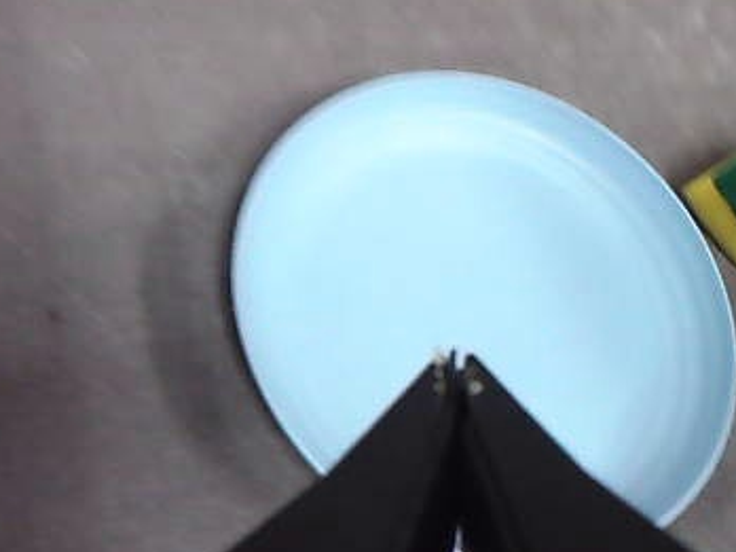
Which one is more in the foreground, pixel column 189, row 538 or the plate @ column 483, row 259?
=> pixel column 189, row 538
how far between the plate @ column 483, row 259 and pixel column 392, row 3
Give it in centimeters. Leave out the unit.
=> 13.9
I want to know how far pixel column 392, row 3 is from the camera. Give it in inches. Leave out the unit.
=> 17.5
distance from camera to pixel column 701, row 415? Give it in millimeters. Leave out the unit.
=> 376
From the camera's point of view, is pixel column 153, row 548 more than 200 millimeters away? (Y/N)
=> Y
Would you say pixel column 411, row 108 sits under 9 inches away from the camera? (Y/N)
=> N
